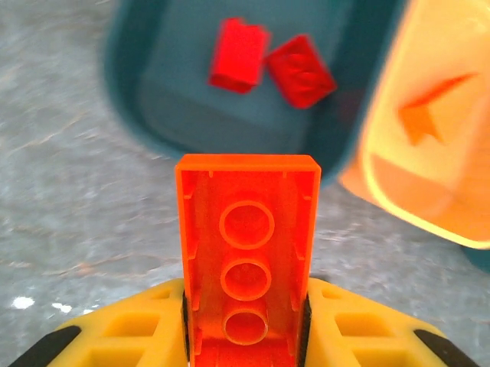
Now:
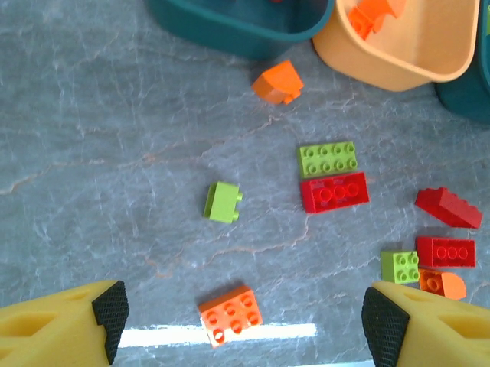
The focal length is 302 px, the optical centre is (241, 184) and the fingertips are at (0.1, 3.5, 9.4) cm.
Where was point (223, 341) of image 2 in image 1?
out of view
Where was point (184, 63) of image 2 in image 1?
[151, 161]
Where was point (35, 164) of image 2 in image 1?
out of view
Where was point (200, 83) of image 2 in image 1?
[165, 190]
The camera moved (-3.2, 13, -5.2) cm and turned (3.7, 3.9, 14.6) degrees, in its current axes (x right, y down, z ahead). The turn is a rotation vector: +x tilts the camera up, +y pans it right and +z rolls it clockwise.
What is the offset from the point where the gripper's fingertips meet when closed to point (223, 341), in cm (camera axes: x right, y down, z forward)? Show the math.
In image 1: out of view, so can't triangulate
Estimated depth ≈ 24.6 cm
Right of the camera = (x - centre x) · depth / focal length = (223 - 241) · 24.6 / 302 = -1.5 cm
Down from the camera = (y - centre y) · depth / focal length = (341 - 184) · 24.6 / 302 = 12.8 cm
From the fingertips = (right, down, depth) - fingertips = (-1.5, 12.8, 24.6) - (0.1, 3.5, 9.4) = (-1.6, 9.3, 15.2) cm
Between the fingers? no
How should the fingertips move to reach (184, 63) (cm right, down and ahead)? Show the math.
In image 1: (151, 161)
Lens distortion: small
With the camera's turn undone = (151, 161) rotated by (-3.7, -3.9, -14.6) degrees = (128, 207)
Shift in y = 207 - 63 = 144 px
Pixels from centre = 207 - 184 = 23 px
Depth = (focal length · move down - pixels from centre · move ahead) / shift = (302 · 13 - 23 · (-5.2)) / 144 = (3926 - (-119.6)) / 144 = 4045.6 / 144 = 28.1 cm
Right of the camera = (x - centre x) · depth / focal length = (184 - 241) · 28.1 / 302 = -5.3 cm
Down from the camera = (y - centre y) · depth / focal length = (63 - 184) · 28.1 / 302 = -11.3 cm
From the fingertips = (right, down, depth) - fingertips = (-5.3, -11.3, 28.1) - (0.1, 3.5, 9.4) = (-5.4, -14.8, 18.7) cm
Between the fingers? no
